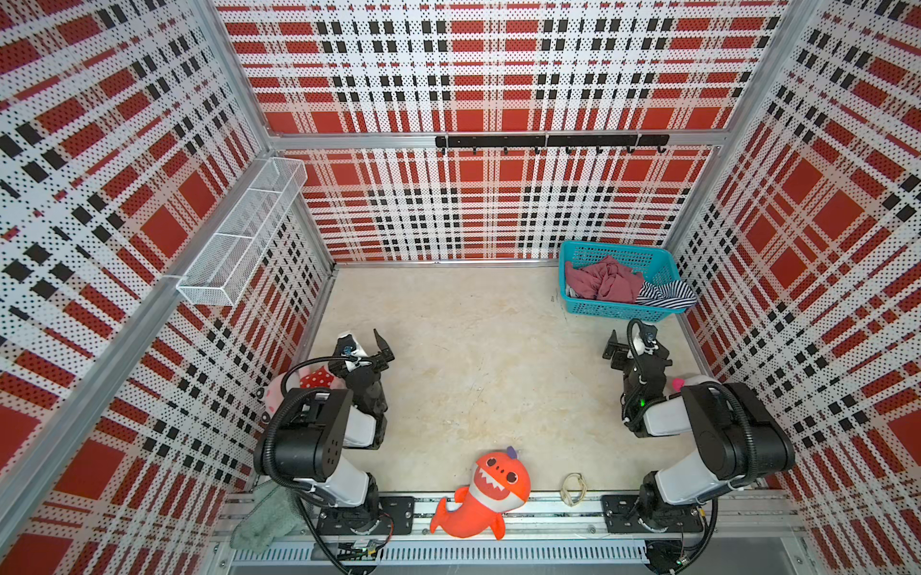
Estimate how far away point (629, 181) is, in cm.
104.1
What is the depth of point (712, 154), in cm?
95.9
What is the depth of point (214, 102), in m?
0.755
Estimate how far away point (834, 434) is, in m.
0.666
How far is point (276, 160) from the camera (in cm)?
89.9
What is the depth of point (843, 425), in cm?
65.4
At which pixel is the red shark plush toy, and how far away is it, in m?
(503, 473), 0.722 m
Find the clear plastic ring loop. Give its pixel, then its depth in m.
(575, 474), 0.797 m
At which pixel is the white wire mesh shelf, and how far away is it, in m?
(219, 276), 0.698 m
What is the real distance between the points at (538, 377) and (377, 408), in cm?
43.5
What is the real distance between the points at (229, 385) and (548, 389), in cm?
76.0
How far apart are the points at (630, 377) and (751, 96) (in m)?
0.721
